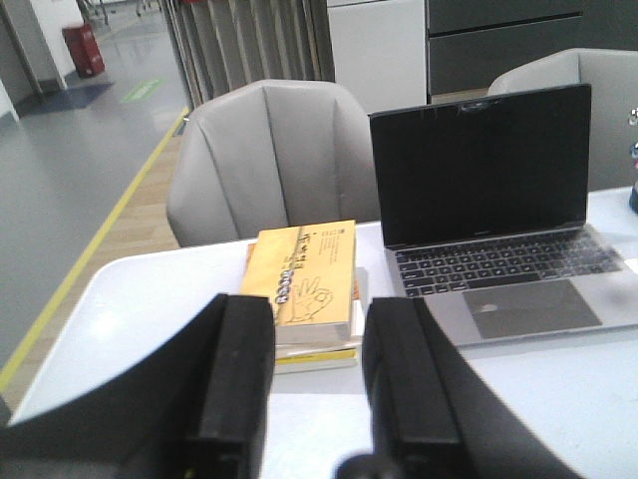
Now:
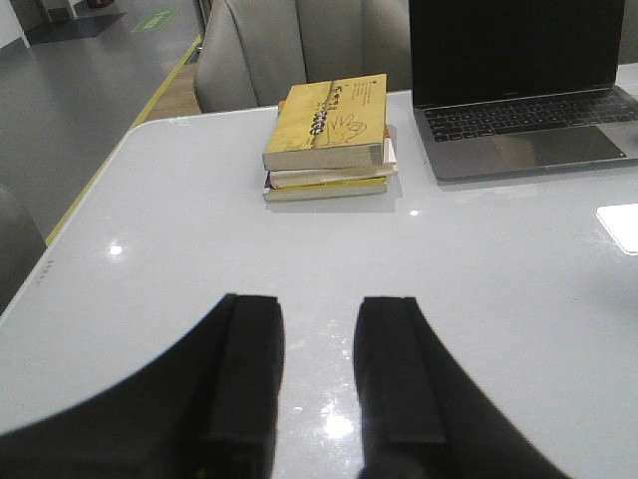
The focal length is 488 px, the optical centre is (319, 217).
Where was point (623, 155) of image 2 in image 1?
[598, 321]
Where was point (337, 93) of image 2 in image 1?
[305, 244]
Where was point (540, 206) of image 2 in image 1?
[515, 390]
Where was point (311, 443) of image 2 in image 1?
out of view
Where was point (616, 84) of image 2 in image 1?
[588, 222]
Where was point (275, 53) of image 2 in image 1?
[250, 170]
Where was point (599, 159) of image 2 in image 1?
[574, 327]
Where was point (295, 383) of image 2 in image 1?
out of view
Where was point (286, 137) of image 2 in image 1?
hidden
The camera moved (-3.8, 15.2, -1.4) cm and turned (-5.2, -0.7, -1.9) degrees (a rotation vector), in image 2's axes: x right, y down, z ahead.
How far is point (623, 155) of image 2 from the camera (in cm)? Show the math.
In image 1: (598, 321)
Lens distortion: small
Corrected for the turn = (598, 321) rotated by (5.2, 0.7, 1.9) degrees = (599, 285)
Shift in y = 285 - 155 = 130 px
Pixels from centre = 285 - 217 = 68 px
Depth = (focal length * move down - pixels from centre * move ahead) / shift = (488 * 15.2 - 68 * (-1.4)) / 130 = (7417.6 - (-95.2)) / 130 = 7512.8 / 130 = 57.8 cm
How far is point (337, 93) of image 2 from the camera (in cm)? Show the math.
In image 1: (305, 244)
Lens distortion: small
Corrected for the turn = (305, 244) rotated by (5.2, 0.7, 1.9) degrees = (311, 199)
Shift in y = 199 - 93 = 106 px
Pixels from centre = 199 - 217 = -18 px
Depth = (focal length * move down - pixels from centre * move ahead) / shift = (488 * 15.2 - (-18) * (-1.4)) / 106 = (7417.6 - 25.2) / 106 = 7392.4 / 106 = 69.7 cm
